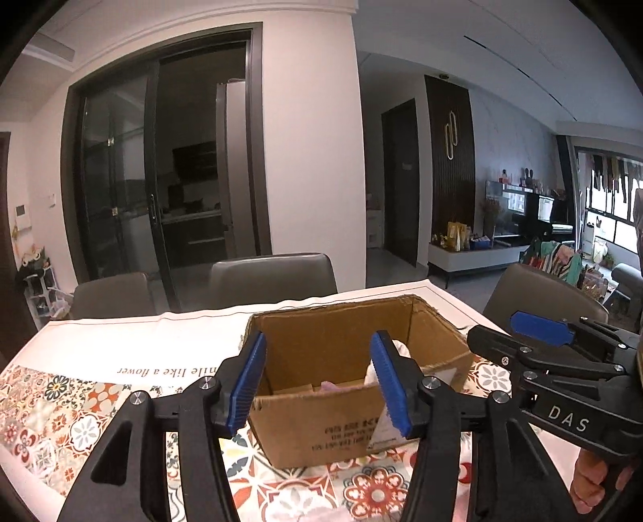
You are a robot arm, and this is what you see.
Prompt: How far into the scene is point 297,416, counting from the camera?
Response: 18.6 centimetres

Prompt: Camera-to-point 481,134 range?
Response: 215.5 centimetres

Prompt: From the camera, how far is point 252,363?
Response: 9.7 centimetres

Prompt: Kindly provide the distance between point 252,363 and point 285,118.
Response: 143.1 centimetres

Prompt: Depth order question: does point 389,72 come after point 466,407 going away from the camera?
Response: yes

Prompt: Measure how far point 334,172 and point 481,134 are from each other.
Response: 231.6 centimetres

